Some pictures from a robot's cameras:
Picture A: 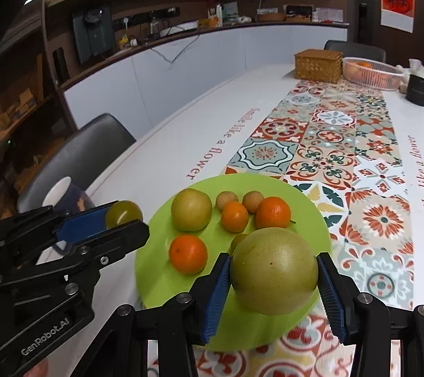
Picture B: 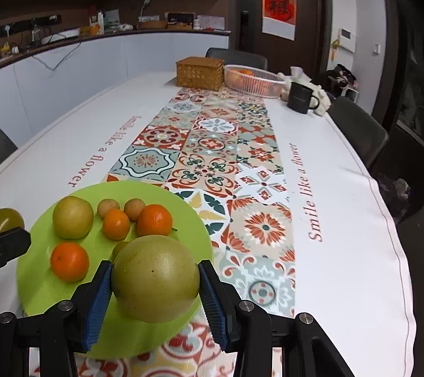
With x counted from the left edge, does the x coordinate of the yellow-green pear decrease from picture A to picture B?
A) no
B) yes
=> B
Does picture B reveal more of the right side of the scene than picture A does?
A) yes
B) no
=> A
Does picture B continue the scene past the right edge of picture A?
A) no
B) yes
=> B
